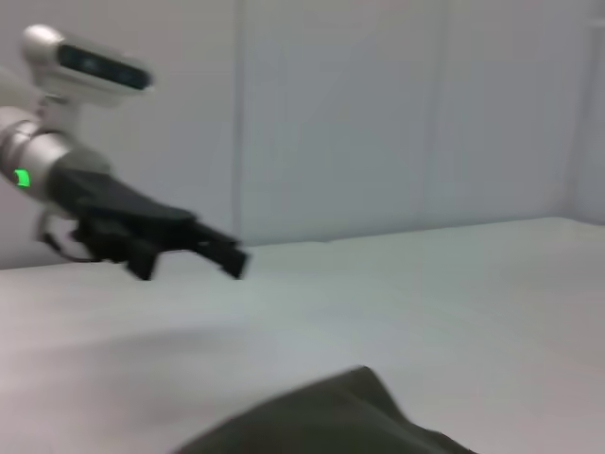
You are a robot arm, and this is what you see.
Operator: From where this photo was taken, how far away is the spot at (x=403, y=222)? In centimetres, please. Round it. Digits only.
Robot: 111
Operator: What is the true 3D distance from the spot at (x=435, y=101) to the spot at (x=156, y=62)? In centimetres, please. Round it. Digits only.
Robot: 51
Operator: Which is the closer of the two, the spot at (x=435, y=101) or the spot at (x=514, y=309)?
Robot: spot at (x=514, y=309)
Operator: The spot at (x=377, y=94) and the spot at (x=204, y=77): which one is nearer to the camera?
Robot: spot at (x=204, y=77)
